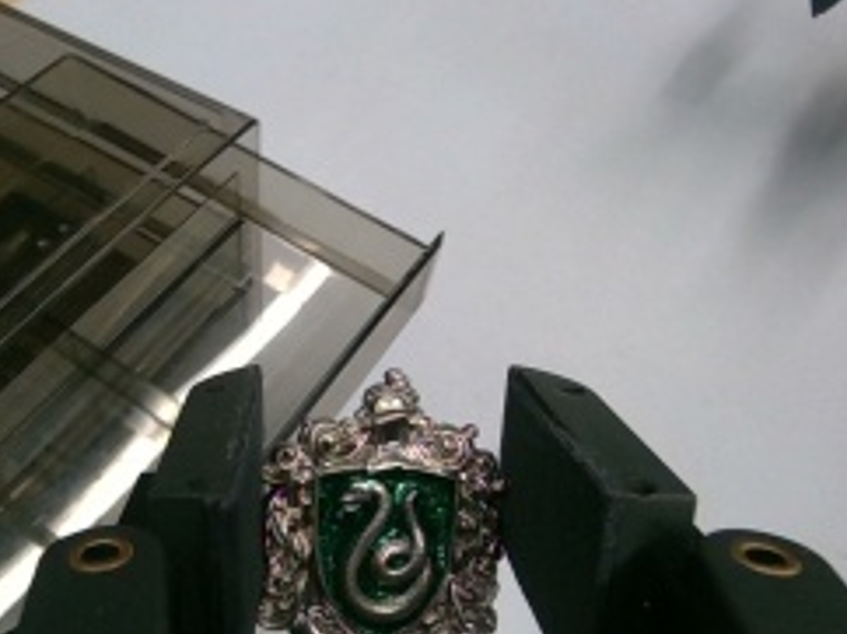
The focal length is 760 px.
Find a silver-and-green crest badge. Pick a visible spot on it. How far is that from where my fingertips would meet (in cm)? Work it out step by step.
Where the fingertips would meet: pixel (383, 432), depth ≈ 11.4 cm
Silver-and-green crest badge: pixel (383, 481), depth ≈ 8.5 cm
Ahead = object depth − fingertip depth = 8.5 − 11.4 = -2.9 cm
Right of the fingertips ≈ -0.2 cm
Down from the fingertips ≈ 0.4 cm
Distance = √(ahead² + right² + down²) = √((-2.9)² + (-0.2)² + 0.4²) = 2.9 cm
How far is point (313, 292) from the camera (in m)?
0.32
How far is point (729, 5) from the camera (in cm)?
45.9
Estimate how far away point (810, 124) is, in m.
0.40
